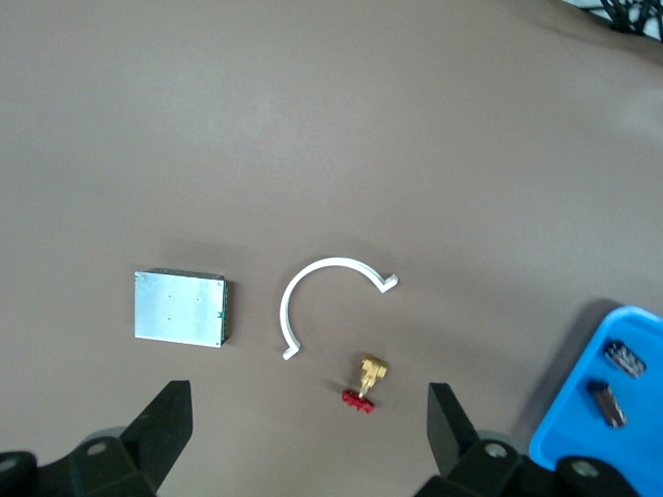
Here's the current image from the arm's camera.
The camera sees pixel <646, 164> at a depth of 0.533 metres.
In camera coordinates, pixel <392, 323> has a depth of 0.587 metres.
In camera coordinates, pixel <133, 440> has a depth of 0.114 metres.
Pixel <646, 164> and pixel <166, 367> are 0.748 metres apart.
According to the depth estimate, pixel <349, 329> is 0.593 metres from the camera.
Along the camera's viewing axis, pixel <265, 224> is 0.581 metres out.
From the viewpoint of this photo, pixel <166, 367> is 0.622 metres away.
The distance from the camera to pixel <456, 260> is 0.568 metres.
